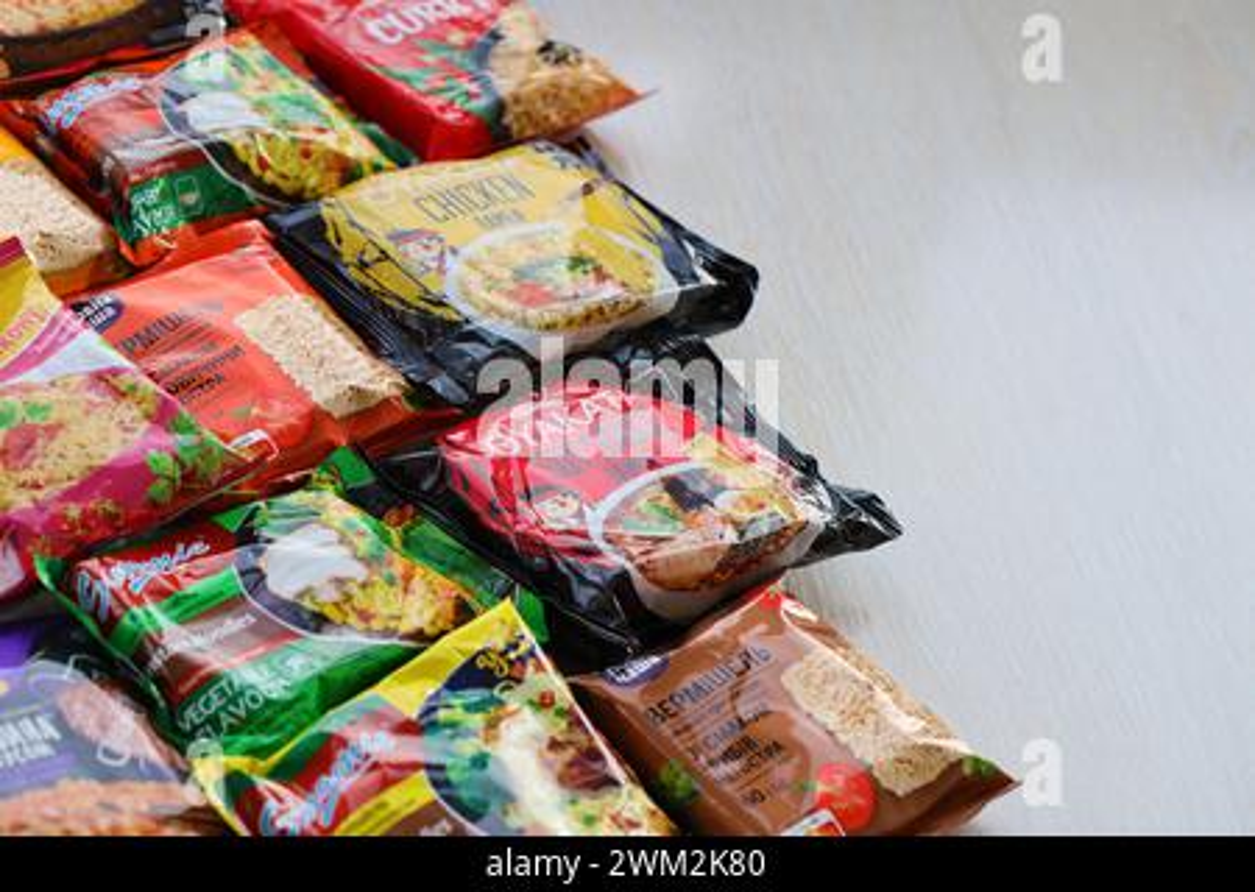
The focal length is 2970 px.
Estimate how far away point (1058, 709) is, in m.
0.94
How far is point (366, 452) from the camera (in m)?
0.98
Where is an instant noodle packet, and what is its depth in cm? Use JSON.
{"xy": [640, 497], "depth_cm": 93.4}
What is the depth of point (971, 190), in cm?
117.9
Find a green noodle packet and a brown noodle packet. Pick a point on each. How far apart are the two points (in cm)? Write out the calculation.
Green noodle packet: pixel (280, 606), depth ~ 88.6 cm
Brown noodle packet: pixel (785, 731), depth ~ 87.5 cm
Gap across the image ~ 15.4 cm
Depth gap = 88.6 - 87.5 = 1.1 cm
Total distance = sqrt(gap across the image**2 + depth gap**2) = sqrt(15.4**2 + 1.1**2) = 15.4 cm
